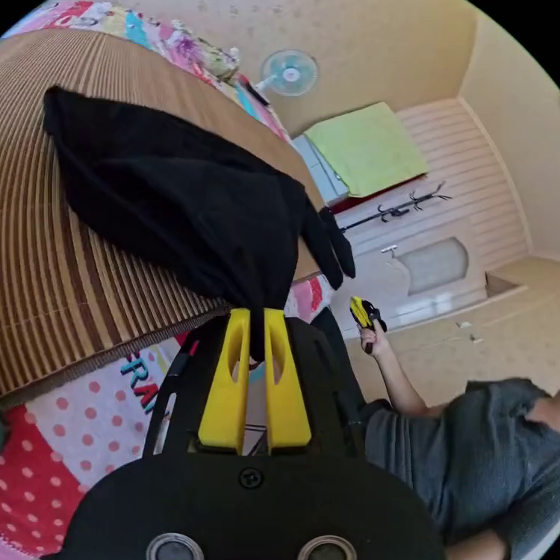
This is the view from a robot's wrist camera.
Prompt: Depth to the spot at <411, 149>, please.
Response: roughly 186.5 cm

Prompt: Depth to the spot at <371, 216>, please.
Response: roughly 235.7 cm

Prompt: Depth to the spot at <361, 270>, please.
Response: roughly 256.8 cm

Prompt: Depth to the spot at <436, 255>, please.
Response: roughly 212.9 cm

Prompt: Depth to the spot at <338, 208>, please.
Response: roughly 249.9 cm

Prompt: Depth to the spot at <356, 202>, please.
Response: roughly 239.3 cm

